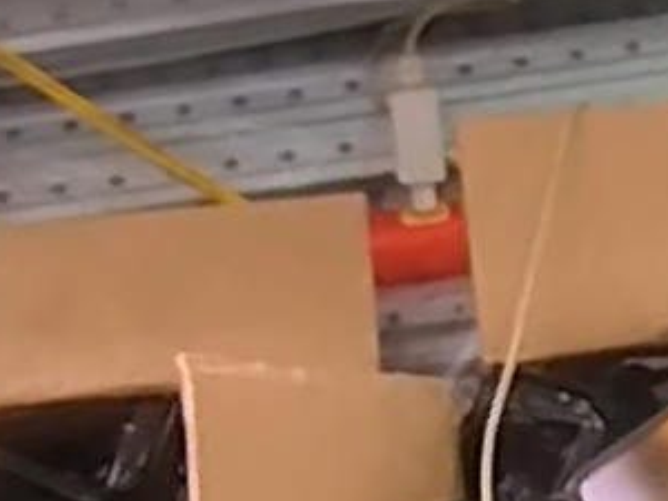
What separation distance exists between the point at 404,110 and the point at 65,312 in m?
0.28

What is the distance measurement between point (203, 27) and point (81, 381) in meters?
0.30

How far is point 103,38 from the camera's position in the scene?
38.45 inches

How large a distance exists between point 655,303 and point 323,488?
0.17 metres

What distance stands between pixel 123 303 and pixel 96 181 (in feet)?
0.82

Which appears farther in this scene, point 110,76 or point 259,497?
point 110,76

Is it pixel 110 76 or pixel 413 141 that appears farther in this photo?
pixel 110 76

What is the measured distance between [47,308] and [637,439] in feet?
0.92

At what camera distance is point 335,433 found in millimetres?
682

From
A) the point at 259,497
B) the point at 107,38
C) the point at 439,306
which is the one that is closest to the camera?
the point at 259,497

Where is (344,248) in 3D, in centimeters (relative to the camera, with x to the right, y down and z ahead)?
(0.5, -0.1, 78.6)

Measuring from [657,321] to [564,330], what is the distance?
0.04 metres

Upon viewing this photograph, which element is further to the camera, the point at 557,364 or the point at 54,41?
the point at 54,41

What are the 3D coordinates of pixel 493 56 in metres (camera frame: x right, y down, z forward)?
(0.101, -0.123, 0.996)

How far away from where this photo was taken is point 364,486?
0.68 m

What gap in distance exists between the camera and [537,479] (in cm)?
69.9

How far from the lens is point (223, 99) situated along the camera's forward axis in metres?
1.02

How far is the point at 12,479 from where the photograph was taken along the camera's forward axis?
2.325 ft

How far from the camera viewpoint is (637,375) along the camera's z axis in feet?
2.21

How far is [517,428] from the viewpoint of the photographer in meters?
0.71

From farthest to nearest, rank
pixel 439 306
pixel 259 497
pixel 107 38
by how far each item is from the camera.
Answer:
pixel 107 38, pixel 439 306, pixel 259 497

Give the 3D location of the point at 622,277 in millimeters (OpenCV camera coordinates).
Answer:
(133, 12, 724)

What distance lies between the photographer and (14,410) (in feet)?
2.45
